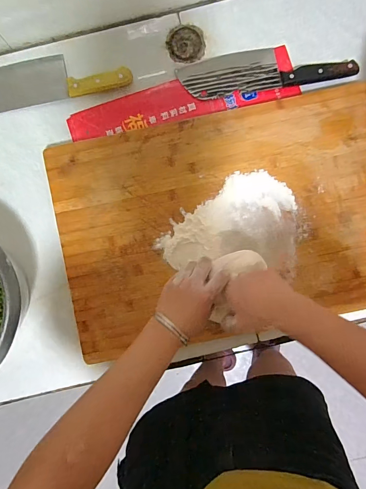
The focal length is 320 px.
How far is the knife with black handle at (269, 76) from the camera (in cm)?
54.6
